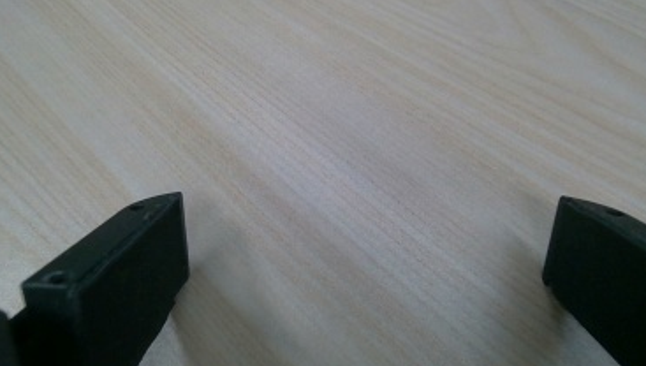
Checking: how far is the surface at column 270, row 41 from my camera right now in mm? Maybe 135 millimeters.
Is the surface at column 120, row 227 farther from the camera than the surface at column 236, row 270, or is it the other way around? The surface at column 236, row 270 is the farther one.
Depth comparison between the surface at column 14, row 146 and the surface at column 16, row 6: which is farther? The surface at column 16, row 6, I'd say.
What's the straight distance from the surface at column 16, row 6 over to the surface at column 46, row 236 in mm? ~100 millimeters
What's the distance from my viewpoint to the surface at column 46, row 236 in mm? Looks like 105 millimeters.
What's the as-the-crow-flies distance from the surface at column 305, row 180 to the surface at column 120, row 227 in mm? I'd say 54 millimeters.
